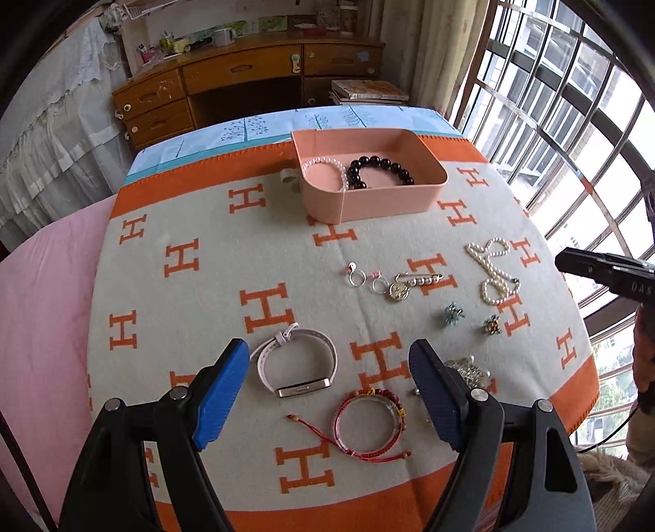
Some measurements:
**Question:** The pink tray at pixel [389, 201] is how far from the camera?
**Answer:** 26.0 centimetres

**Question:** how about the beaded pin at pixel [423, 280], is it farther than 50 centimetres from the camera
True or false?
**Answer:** false

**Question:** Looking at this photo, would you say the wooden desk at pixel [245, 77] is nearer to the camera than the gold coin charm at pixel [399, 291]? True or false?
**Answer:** false

